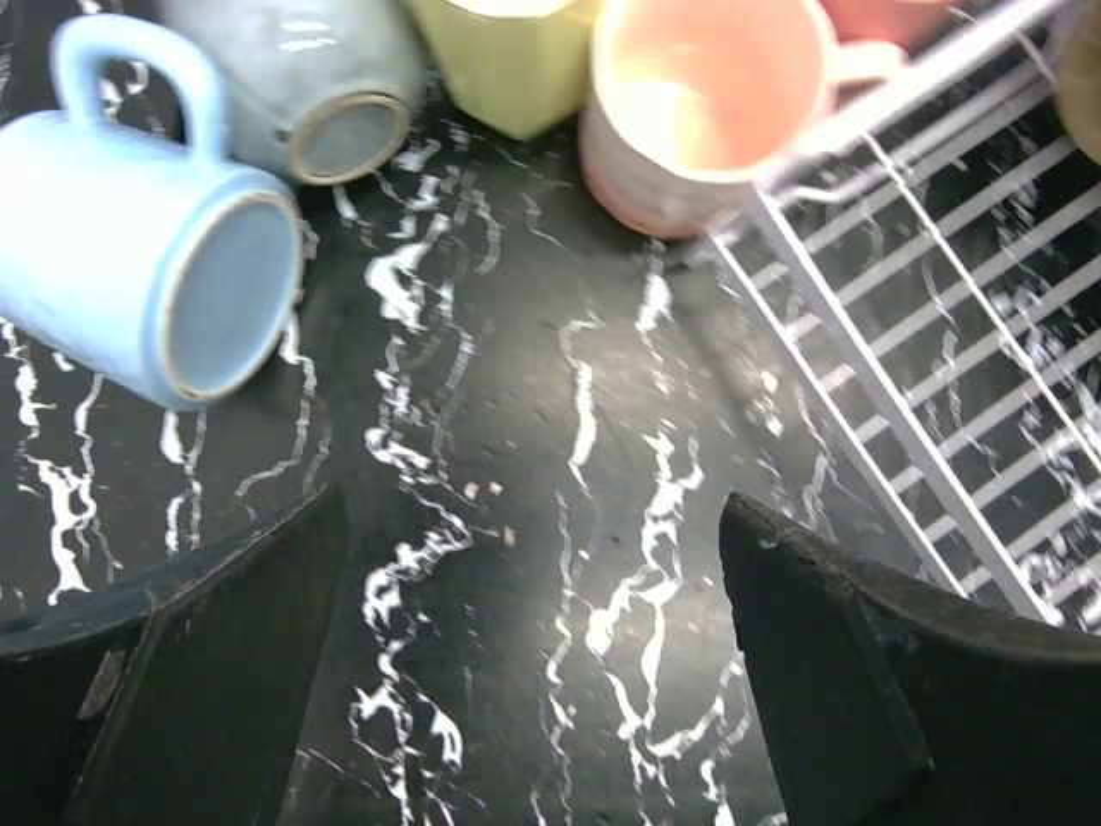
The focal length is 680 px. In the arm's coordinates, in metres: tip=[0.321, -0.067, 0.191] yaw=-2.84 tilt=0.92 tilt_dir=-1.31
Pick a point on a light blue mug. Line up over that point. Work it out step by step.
Light blue mug: at (157, 258)
Where the gripper would land: (518, 472)
Error right in the image ≈ -0.125 m
Error up in the image ≈ 0.077 m
Image right, in the arm's axes = (cos(yaw), sin(yaw)) = (cos(-2.84), sin(-2.84)) = (-0.955, -0.297)
Image up, in the arm's axes = (-sin(yaw), cos(yaw)) = (0.297, -0.955)
Move = error right × image right + error up × image up = -0.125 × (-0.955, -0.297) + 0.077 × (0.297, -0.955) = (0.142, -0.036) m
Goal = tip + move = (0.321, -0.067) + (0.142, -0.036) = (0.463, -0.103) m
Length of the move = √(0.142² + (-0.036)²) = 0.146 m
Lined up before the move (within 0.02 m)? 0.146 ≥ 0.02, so no
